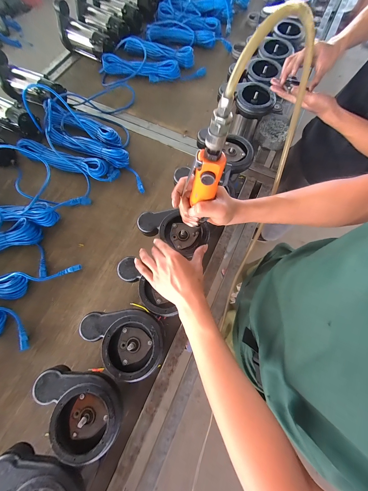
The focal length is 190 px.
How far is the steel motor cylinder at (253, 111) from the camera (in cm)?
62.1
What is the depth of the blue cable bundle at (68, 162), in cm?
68.7
